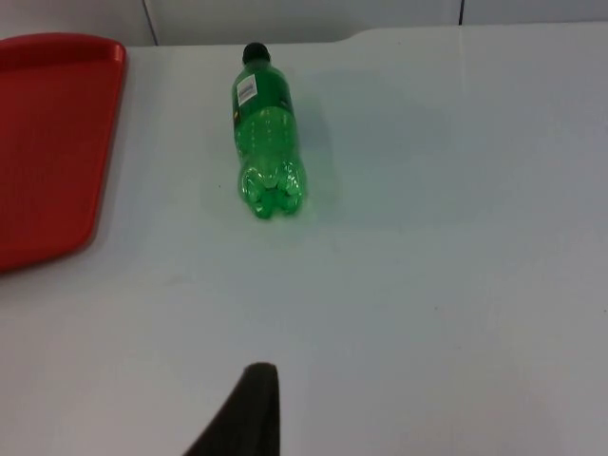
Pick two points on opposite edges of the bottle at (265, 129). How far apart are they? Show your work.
Real span ~ 5.9 cm
Opposite edges: (235, 132), (295, 127)
Apparent span = sqrt((295 - 235)**2 + (132 - 127)**2) = 60 px
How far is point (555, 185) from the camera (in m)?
0.533
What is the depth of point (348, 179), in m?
0.565
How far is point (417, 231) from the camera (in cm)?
51.2
